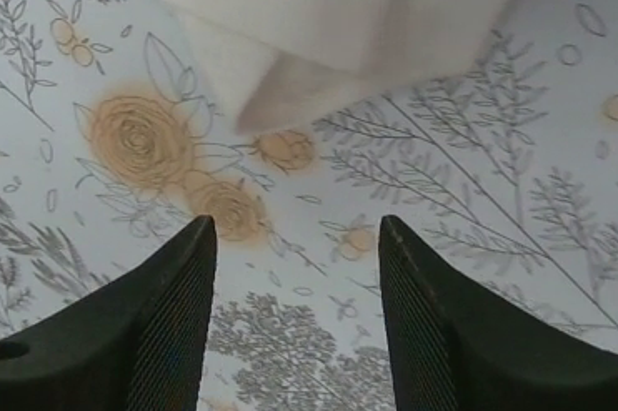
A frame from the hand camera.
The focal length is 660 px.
(1) How far apart are the jaw tips and the shirt @ x=287, y=95 (meters)?
Solution: Around 0.072 meters to the shirt @ x=287, y=95.
